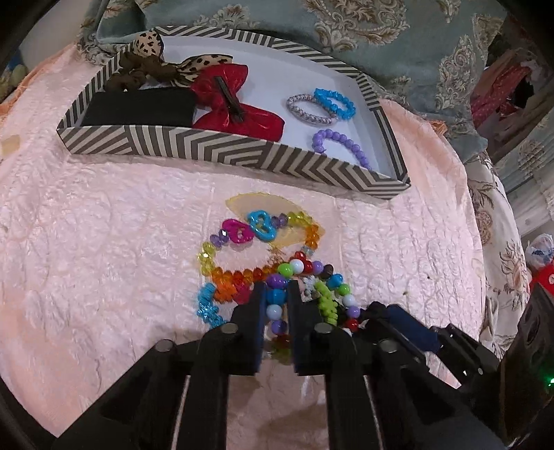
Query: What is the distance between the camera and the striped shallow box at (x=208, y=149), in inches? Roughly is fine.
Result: About 5 in
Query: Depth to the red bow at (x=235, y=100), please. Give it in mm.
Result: About 158 mm
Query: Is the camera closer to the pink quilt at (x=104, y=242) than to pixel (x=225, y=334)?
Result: Nope
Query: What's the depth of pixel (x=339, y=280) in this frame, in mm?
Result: About 143 mm
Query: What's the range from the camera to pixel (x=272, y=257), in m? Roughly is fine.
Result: About 0.14 m
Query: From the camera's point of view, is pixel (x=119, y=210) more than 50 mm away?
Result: Yep
